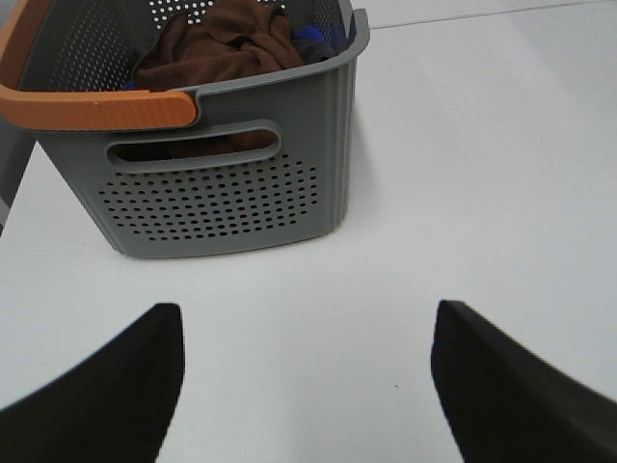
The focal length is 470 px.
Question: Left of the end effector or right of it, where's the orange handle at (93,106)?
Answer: left

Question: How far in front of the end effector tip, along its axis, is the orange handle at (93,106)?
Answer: 202 mm

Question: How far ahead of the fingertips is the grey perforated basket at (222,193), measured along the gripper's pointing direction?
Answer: 258 mm

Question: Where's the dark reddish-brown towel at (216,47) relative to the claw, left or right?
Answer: left

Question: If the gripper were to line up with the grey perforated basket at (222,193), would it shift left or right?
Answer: left

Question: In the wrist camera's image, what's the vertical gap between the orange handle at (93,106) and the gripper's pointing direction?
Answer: up 27 mm

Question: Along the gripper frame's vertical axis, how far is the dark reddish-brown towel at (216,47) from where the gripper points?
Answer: up 54 mm

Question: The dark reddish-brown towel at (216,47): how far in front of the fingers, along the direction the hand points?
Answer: 420 mm

